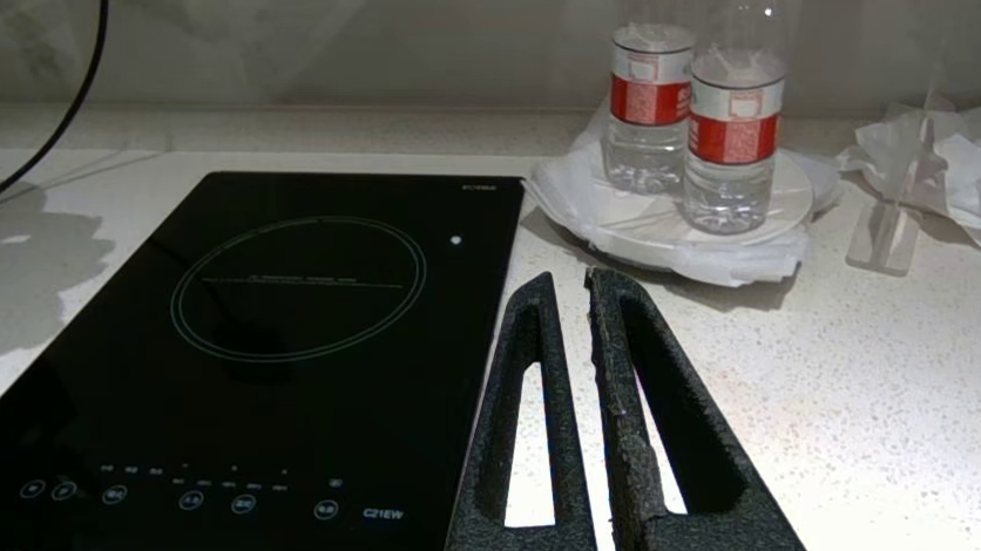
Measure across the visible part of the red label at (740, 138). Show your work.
Real size ≈ 5.7 cm
Edge pixels: (689, 138), (776, 138)
Size in pixels = 776 - 689 = 87 px
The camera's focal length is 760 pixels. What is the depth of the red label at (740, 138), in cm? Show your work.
Depth = focal length * real size / size in pixels = 760 * 5.7 / 87 = 49.8 cm
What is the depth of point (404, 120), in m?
0.718
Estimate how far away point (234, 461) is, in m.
0.422
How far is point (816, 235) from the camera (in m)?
0.592
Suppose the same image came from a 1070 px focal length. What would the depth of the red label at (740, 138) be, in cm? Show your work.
Depth = focal length * real size / size in pixels = 1070 * 5.7 / 87 = 70.1 cm
